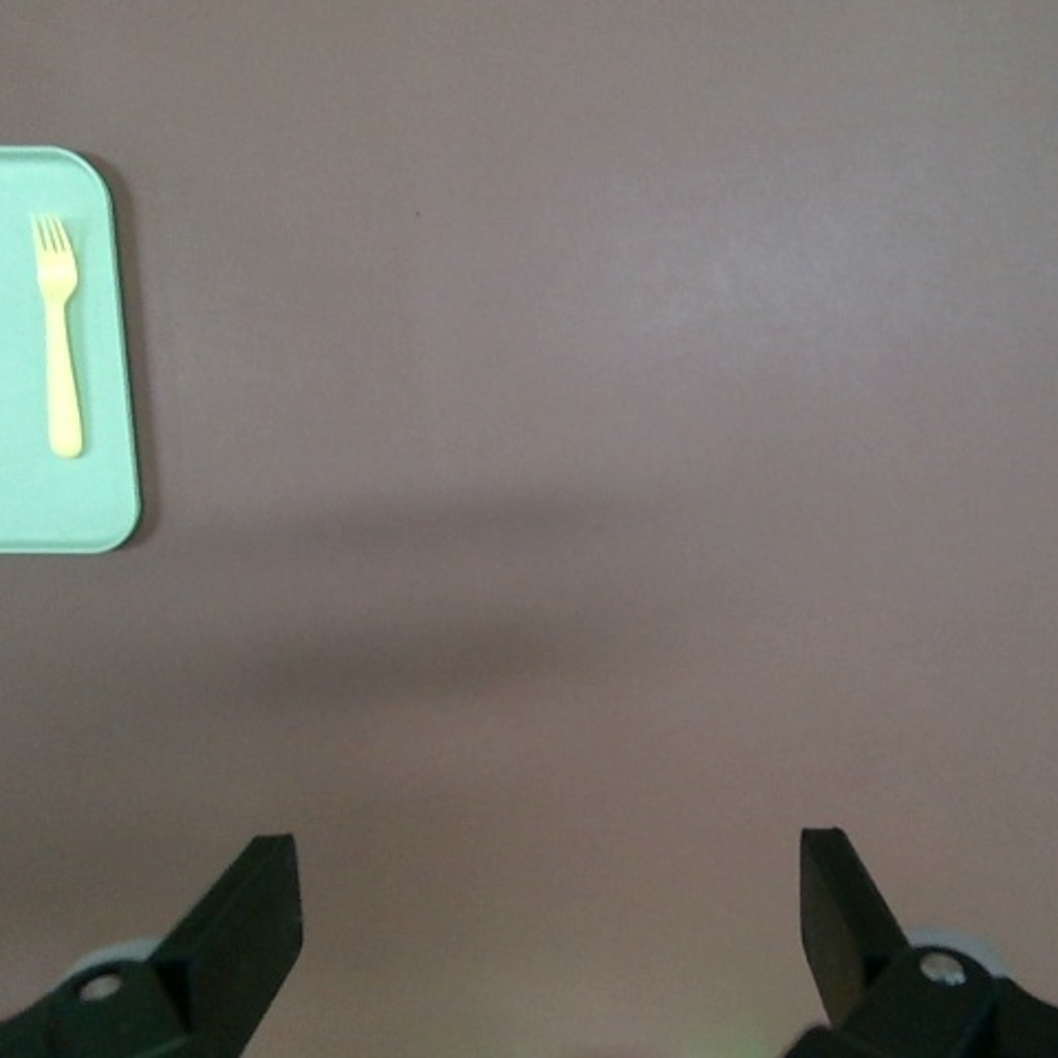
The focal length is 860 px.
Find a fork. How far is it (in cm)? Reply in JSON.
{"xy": [56, 258], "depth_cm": 55.5}
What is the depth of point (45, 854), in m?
0.643
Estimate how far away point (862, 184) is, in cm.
54.1
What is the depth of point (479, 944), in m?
0.648
